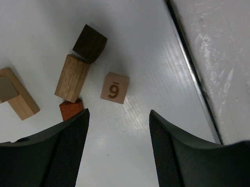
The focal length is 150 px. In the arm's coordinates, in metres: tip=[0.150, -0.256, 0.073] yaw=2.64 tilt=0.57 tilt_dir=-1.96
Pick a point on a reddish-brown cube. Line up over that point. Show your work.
Reddish-brown cube: pixel (71, 110)
Where the gripper would land: (122, 98)
Offset right in the image ≈ -0.073 m
Offset up in the image ≈ -0.025 m
Image right, in the arm's axes = (cos(yaw), sin(yaw)) = (cos(2.64), sin(2.64)) = (-0.877, 0.481)
Image up, in the arm's axes = (-sin(yaw), cos(yaw)) = (-0.481, -0.877)
Move = offset right × image right + offset up × image up = -0.073 × (-0.877, 0.481) + (-0.025) × (-0.481, -0.877) = (0.076, -0.013) m
New position = tip + move = (0.150, -0.256) + (0.076, -0.013) = (0.226, -0.269) m
Length of the move = √(0.076² + (-0.013)²) = 0.077 m
Lined up to begin with (within 0.02 m)? 0.077 ≥ 0.02, so no
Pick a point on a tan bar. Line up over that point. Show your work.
Tan bar: pixel (72, 76)
Where the gripper would land: (122, 98)
Offset right in the image ≈ -0.067 m
Offset up in the image ≈ 0.024 m
Image right, in the arm's axes = (cos(yaw), sin(yaw)) = (cos(2.64), sin(2.64)) = (-0.877, 0.481)
Image up, in the arm's axes = (-sin(yaw), cos(yaw)) = (-0.481, -0.877)
Move = offset right × image right + offset up × image up = -0.067 × (-0.877, 0.481) + 0.024 × (-0.481, -0.877) = (0.047, -0.053) m
New position = tip + move = (0.150, -0.256) + (0.047, -0.053) = (0.197, -0.309) m
Length of the move = √(0.047² + (-0.053)²) = 0.071 m
Lined up to begin with (within 0.02 m)? 0.071 ≥ 0.02, so no
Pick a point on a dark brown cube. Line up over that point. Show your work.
Dark brown cube: pixel (89, 43)
Where the gripper would land: (122, 98)
Offset right in the image ≈ -0.040 m
Offset up in the image ≈ 0.064 m
Image right, in the arm's axes = (cos(yaw), sin(yaw)) = (cos(2.64), sin(2.64)) = (-0.877, 0.481)
Image up, in the arm's axes = (-sin(yaw), cos(yaw)) = (-0.481, -0.877)
Move = offset right × image right + offset up × image up = -0.040 × (-0.877, 0.481) + 0.064 × (-0.481, -0.877) = (0.004, -0.075) m
New position = tip + move = (0.150, -0.256) + (0.004, -0.075) = (0.154, -0.331) m
Length of the move = √(0.004² + (-0.075)²) = 0.075 m
Lined up to begin with (within 0.02 m)? 0.075 ≥ 0.02, so no
